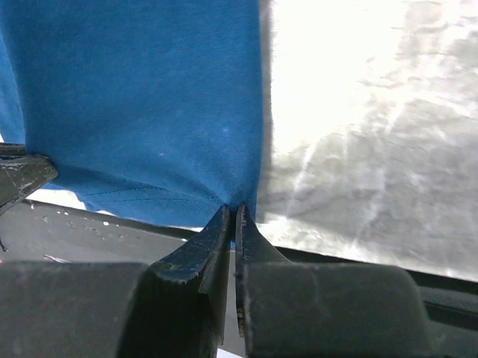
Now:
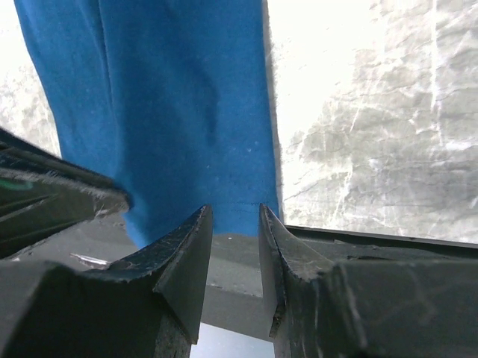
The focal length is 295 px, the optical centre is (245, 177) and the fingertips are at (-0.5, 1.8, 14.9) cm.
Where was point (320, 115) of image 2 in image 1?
[341, 108]
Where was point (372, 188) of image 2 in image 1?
[412, 213]
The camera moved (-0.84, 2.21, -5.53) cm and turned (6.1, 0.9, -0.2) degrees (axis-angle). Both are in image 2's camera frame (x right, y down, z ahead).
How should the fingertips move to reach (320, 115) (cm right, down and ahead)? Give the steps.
Same point in image 1: (341, 108)
Lens distortion: small
Without the rotation = (341, 108) rotated by (-6.1, -0.9, 0.2) degrees = (334, 141)
Shift in y = 141 − 115 = 26 px
Pixels from centre = 141 − 177 = -36 px
Depth = (focal length × move down − pixels from centre × move ahead) / shift = (295 × 2.21 − (-36) × (-5.53)) / 26 = (651.95 − 199.08) / 26 = 452.87 / 26 = 17.4 cm
Right of the camera = (x − centre x) × depth / focal length = (320 − 245) × 17.4 / 295 = 4.4 cm
Down from the camera = (y − centre y) × depth / focal length = (115 − 177) × 17.4 / 295 = -3.7 cm
Offset = (right, down, depth) − fingertips = (4.4, -3.7, 17.4) − (-0.5, 1.8, 14.9) = (4.9, -5.5, 2.5) cm
Would closing now pinch that exact spot? no
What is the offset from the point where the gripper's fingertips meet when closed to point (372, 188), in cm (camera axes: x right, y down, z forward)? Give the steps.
Same point in image 1: (412, 213)
Lens distortion: small
Without the rotation = (412, 213) rotated by (-6.1, -0.9, 0.2) degrees = (409, 246)
Shift in y = 246 − 188 = 58 px
Pixels from centre = 246 − 177 = 69 px
Depth = (focal length × move down − pixels from centre × move ahead) / shift = (295 × 2.21 − 69 × (-5.53)) / 58 = (651.95 − (-381.57)) / 58 = 1033.52 / 58 = 17.8 cm
Right of the camera = (x − centre x) × depth / focal length = (372 − 245) × 17.8 / 295 = 7.7 cm
Down from the camera = (y − centre y) × depth / focal length = (188 − 177) × 17.8 / 295 = 0.7 cm
Offset = (right, down, depth) − fingertips = (7.7, 0.7, 17.8) − (-0.5, 1.8, 14.9) = (8.2, -1.1, 2.9) cm
Would closing now pinch that exact spot? no
